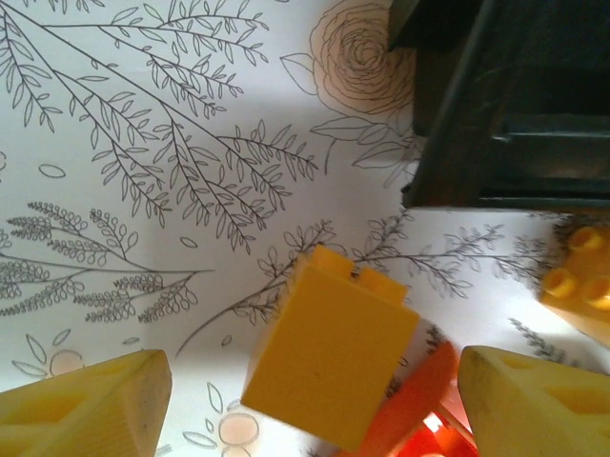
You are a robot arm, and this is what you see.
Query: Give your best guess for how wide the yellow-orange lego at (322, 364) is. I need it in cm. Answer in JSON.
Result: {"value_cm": 3.2}
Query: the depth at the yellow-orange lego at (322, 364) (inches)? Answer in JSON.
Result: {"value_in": 3.6}
